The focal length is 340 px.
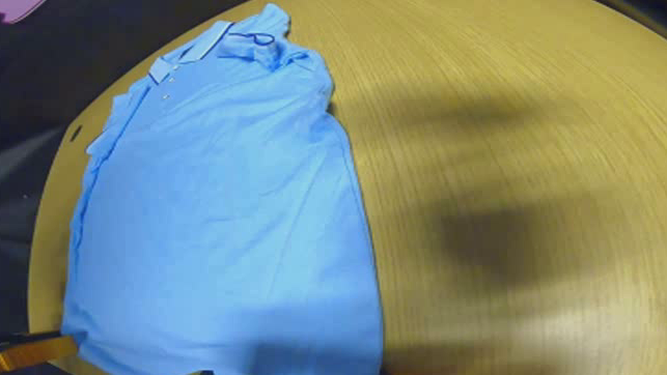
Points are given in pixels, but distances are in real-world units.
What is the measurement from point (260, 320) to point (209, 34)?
0.41 m

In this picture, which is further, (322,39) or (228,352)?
(322,39)

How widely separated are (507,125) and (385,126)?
0.267ft

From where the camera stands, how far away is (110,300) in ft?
0.94

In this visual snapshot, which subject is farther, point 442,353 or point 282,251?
point 282,251

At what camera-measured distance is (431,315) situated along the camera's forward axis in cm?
15.9

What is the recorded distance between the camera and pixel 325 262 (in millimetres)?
195

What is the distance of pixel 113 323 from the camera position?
0.27m

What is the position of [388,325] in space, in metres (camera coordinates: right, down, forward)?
(0.032, 0.085, 0.166)

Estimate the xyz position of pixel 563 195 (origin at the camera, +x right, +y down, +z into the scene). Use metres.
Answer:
(0.127, -0.002, 0.153)

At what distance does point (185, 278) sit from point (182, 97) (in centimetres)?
25.2

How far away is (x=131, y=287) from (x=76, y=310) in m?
0.17

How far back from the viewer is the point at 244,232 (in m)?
0.23

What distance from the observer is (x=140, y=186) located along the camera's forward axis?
331mm

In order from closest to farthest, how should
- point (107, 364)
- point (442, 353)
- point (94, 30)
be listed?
point (442, 353) → point (107, 364) → point (94, 30)

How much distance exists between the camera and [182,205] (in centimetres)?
28.1

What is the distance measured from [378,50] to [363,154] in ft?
0.37

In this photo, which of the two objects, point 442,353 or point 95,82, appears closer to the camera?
point 442,353

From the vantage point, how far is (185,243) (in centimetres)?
26.0

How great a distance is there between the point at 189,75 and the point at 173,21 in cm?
38.7

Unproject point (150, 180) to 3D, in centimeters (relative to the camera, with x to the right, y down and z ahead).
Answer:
(-19.7, -1.6, 32.4)

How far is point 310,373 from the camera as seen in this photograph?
16.6 centimetres

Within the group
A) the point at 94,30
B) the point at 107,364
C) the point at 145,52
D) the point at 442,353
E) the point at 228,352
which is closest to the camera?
the point at 442,353
